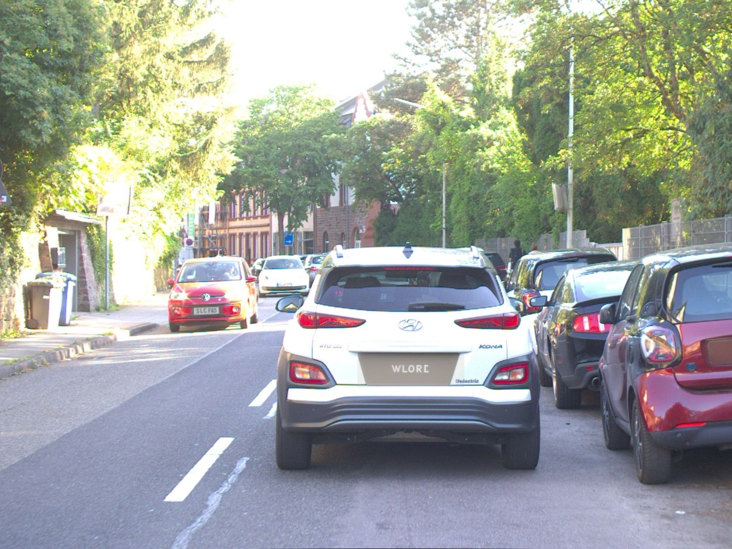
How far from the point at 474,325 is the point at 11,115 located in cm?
1788

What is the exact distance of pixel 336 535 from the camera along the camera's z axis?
8.39 m

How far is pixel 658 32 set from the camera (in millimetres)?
31196

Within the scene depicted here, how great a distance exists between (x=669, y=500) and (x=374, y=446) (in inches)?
78.3

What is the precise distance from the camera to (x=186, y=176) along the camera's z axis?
49.4 m

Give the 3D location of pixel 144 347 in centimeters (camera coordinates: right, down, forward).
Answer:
(-373, 122, 2645)

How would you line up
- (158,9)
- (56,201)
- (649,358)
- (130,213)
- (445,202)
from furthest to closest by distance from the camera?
(445,202) → (158,9) → (130,213) → (56,201) → (649,358)

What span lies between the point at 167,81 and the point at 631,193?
56.1 feet

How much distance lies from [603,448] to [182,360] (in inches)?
427

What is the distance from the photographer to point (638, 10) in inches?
1159

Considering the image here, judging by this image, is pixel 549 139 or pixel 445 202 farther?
pixel 445 202

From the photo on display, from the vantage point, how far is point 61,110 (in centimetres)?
2551

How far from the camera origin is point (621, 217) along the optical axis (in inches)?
1619

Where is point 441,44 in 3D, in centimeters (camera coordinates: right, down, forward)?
(380, -1154, 7916)

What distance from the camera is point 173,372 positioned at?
67.3ft

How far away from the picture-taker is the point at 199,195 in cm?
5108

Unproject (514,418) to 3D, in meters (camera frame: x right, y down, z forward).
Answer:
(0.95, 0.92, 10.02)

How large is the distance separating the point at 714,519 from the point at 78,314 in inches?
936

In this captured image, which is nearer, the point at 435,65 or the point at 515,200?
the point at 515,200

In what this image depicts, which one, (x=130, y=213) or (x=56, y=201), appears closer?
(x=56, y=201)

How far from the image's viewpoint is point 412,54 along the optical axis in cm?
7943

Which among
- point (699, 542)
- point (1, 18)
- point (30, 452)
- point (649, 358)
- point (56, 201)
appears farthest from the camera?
point (56, 201)

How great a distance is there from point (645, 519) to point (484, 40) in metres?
67.3
